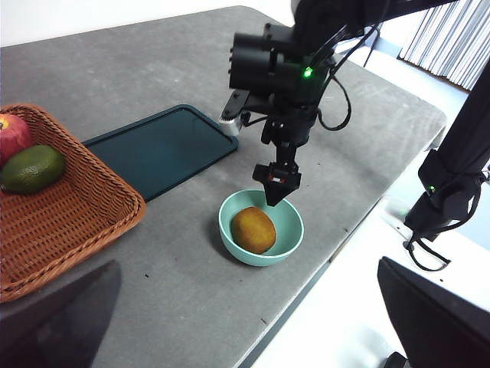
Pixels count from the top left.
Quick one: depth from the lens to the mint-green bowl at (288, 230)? ~506 millimetres
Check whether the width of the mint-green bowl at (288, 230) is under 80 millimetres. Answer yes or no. No
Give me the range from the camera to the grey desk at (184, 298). ~434 millimetres
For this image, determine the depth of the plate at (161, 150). ~610 millimetres
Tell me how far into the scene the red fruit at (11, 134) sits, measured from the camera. ~465 millimetres
